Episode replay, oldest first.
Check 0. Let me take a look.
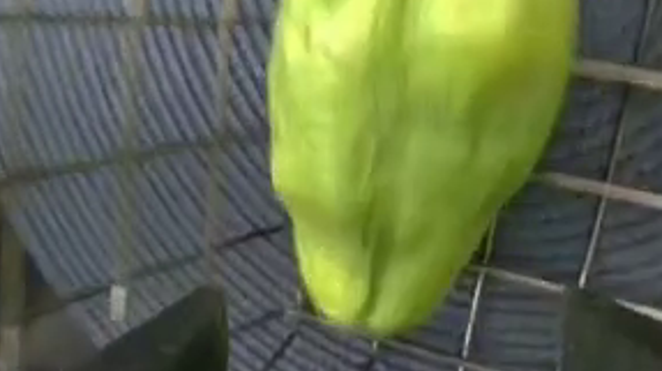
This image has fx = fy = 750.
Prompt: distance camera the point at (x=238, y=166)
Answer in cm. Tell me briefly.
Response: The point at (x=238, y=166) sits about 22.4 cm away.

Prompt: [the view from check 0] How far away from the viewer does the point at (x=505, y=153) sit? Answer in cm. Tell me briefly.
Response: Around 14.5 cm.

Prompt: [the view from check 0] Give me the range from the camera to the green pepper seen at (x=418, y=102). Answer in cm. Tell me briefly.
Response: Estimated at 13.7 cm.

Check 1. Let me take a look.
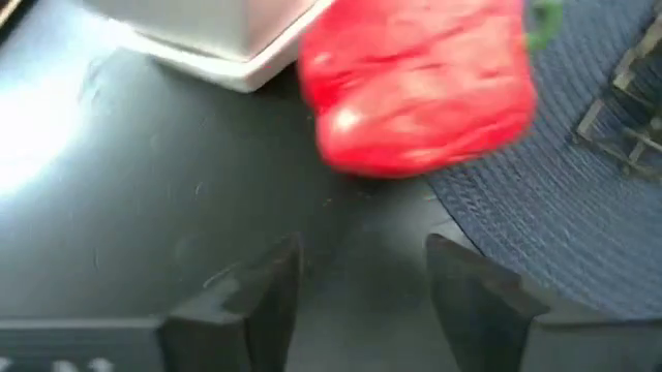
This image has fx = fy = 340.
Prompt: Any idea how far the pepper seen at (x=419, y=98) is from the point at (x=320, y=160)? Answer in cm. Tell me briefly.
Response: 7.3 cm or so.

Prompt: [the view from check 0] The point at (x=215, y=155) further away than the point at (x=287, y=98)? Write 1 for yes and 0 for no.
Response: 1

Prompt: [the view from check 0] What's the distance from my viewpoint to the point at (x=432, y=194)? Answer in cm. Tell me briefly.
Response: It's about 14.5 cm away.

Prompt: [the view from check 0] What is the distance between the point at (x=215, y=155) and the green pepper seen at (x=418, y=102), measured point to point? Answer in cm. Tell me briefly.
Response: roughly 10.3 cm

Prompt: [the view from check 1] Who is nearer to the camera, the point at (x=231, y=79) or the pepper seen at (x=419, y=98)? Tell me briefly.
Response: The nearer one is the pepper seen at (x=419, y=98).

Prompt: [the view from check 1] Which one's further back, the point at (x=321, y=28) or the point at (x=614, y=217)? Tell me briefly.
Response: The farther one is the point at (x=614, y=217).

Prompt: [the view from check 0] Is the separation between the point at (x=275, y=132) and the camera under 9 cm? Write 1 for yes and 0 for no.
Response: 0

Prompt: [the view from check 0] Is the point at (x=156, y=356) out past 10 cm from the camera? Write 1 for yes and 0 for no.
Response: 0

